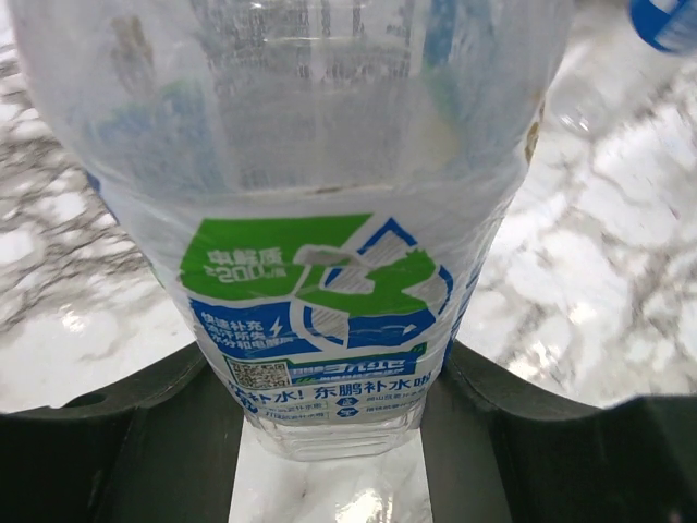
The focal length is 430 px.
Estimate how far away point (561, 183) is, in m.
0.34
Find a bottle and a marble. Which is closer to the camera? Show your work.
Bottle: pixel (635, 59), depth ≈ 39.4 cm
Marble: pixel (584, 305), depth ≈ 31.6 cm
Depths: 31.6 < 39.4
Answer: marble
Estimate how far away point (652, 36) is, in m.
0.27
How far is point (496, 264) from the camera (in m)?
0.32
